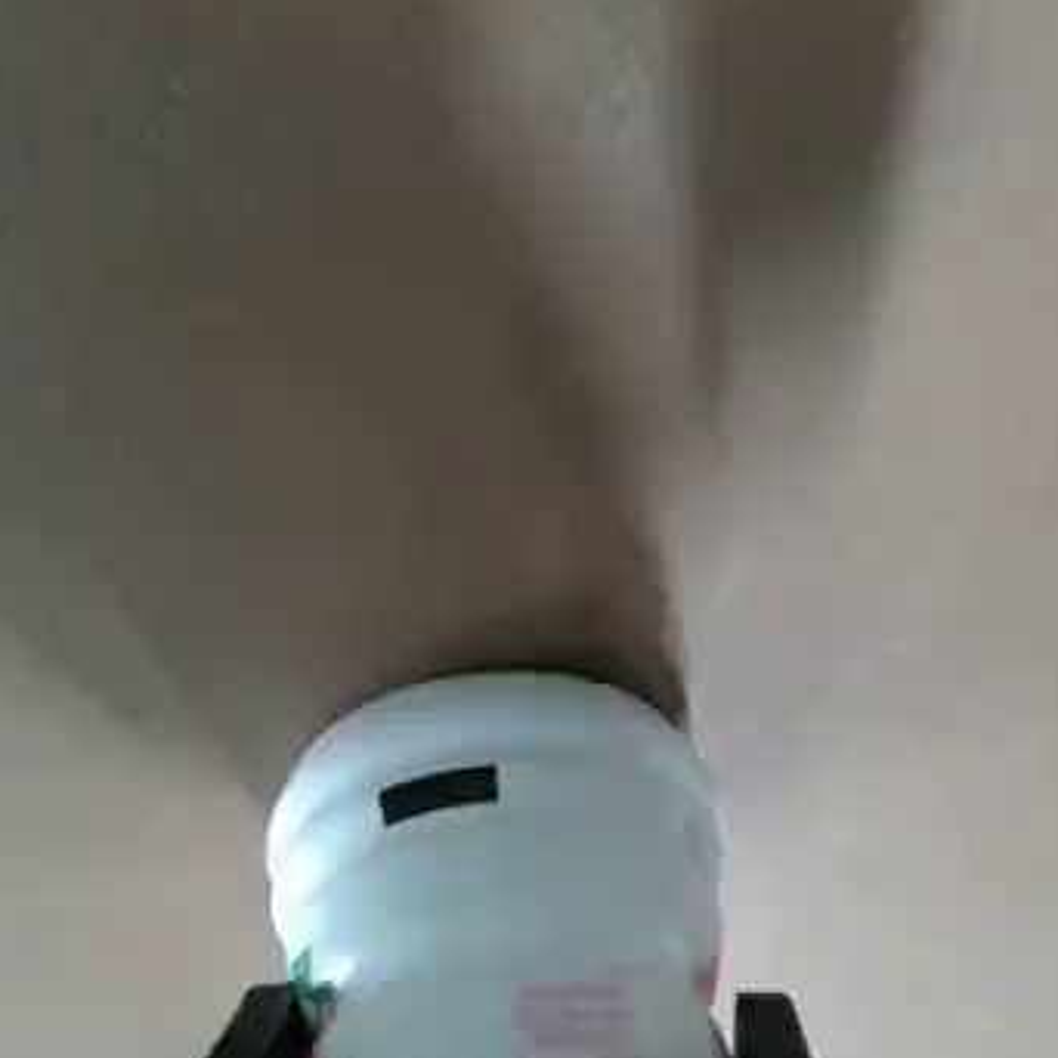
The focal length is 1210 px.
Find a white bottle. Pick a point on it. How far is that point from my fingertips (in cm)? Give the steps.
Where the fingertips would meet: at (526, 1040), depth ≈ 15.6 cm
White bottle: at (499, 842), depth ≈ 13.8 cm
Ahead = object depth - fingertip depth = 13.8 - 15.6 = -1.8 cm
Right of the fingertips ≈ -0.2 cm
Down from the fingertips ≈ -2.9 cm
Straight-line distance = √(ahead² + right² + down²) = √((-1.8)² + (-0.2)² + (-2.9)²) = 3.4 cm
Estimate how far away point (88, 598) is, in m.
0.132
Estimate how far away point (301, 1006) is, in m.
0.139
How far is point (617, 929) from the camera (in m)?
0.134
